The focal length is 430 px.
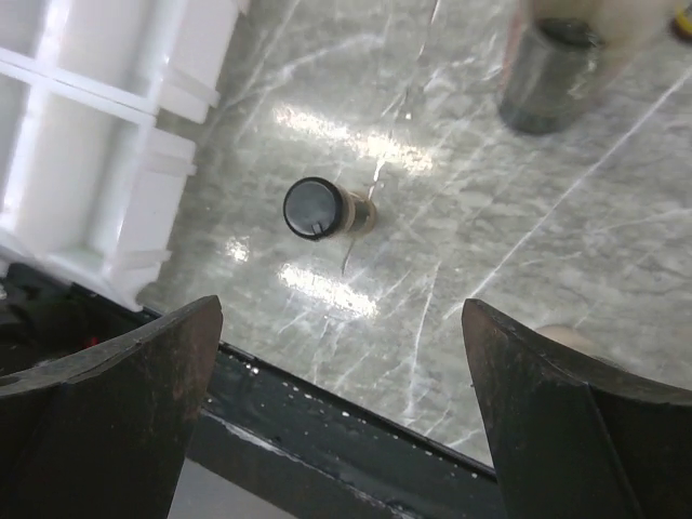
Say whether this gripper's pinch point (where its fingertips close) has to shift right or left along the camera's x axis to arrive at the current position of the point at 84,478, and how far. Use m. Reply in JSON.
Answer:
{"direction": "left", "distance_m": 0.044}

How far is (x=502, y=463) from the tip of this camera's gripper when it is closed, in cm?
6.9

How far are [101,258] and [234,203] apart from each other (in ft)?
0.515

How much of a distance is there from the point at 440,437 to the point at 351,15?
376 mm

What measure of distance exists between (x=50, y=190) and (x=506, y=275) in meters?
0.420

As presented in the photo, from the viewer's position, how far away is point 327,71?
0.378 m

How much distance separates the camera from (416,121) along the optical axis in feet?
1.182

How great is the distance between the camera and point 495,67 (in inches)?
13.45

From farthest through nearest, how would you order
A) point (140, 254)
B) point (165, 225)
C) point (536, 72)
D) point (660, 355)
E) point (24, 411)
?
1. point (165, 225)
2. point (140, 254)
3. point (660, 355)
4. point (536, 72)
5. point (24, 411)

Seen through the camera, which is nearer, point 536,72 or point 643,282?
point 536,72

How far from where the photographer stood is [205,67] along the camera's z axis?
1.239ft

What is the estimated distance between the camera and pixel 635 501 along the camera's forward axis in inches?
2.43

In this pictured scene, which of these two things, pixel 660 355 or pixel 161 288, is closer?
pixel 660 355

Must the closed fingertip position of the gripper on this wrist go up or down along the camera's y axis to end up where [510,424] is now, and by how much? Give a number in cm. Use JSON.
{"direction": "down", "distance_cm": 2.2}

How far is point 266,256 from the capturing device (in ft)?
1.317

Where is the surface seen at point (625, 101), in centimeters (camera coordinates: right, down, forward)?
(20.6, -11.9, 32.0)

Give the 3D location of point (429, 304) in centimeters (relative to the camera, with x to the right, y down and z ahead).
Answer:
(6.5, 4.0, 36.4)

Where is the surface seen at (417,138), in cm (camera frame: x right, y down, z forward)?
(5.4, -10.1, 36.1)

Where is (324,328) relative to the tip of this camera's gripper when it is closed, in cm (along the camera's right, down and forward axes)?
(-2.2, 4.6, 24.0)

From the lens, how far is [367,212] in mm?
349

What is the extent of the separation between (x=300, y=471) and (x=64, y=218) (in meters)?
0.339

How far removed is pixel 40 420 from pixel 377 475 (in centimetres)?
36.5

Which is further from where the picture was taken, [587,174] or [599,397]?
[587,174]

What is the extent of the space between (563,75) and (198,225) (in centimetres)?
33.7

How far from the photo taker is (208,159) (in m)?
0.412

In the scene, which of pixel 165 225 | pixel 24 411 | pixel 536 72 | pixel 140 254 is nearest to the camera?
pixel 24 411

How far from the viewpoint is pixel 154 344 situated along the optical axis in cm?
10.2
